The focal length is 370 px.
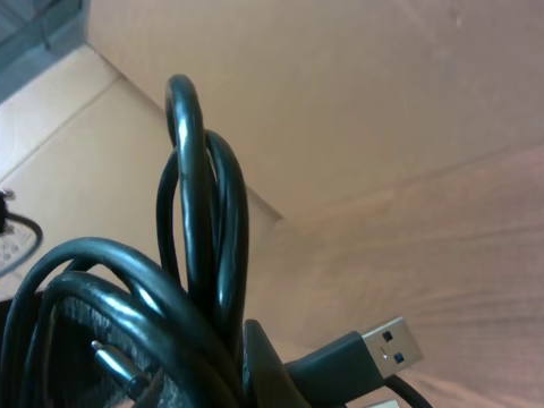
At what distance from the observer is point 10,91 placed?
10.562 feet

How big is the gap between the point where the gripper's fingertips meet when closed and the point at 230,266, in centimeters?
2.4

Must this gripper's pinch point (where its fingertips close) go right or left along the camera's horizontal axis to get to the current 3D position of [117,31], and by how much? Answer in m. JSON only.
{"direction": "left", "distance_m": 0.370}

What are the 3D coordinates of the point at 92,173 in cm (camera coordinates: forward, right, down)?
(96.0, -49.0, -8.2)

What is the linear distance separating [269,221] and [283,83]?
54.4 cm

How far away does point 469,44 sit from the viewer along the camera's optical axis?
20.22 inches

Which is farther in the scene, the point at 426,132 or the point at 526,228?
the point at 426,132

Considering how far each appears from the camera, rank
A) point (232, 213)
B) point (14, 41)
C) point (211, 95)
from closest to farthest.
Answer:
1. point (232, 213)
2. point (211, 95)
3. point (14, 41)

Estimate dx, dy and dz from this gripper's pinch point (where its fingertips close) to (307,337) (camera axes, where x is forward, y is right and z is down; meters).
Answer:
(0.571, 0.072, 0.203)

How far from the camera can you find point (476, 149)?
0.631 m

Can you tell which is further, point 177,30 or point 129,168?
point 129,168

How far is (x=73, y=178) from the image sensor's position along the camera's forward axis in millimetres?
933

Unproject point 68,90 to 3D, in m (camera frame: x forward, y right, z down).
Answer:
(0.994, -0.580, -0.326)

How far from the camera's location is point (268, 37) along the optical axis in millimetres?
659

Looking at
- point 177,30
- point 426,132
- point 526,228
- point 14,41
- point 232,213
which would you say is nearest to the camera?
point 232,213

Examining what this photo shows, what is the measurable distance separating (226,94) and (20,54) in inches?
140.68

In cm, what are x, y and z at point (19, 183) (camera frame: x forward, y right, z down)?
(86.7, -63.5, -5.3)

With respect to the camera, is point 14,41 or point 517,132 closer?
point 517,132

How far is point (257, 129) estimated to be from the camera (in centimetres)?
87.9

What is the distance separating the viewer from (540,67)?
0.496 m

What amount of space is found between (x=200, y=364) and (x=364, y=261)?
65.6 centimetres

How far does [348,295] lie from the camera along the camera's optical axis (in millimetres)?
659

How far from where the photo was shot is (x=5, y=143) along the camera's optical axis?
2.876 feet

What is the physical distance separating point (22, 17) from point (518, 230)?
4.334m

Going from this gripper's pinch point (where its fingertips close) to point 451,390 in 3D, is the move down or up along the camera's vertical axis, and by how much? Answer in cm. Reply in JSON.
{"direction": "down", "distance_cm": 16.6}

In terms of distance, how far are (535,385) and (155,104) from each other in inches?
41.96

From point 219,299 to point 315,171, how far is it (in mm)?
821
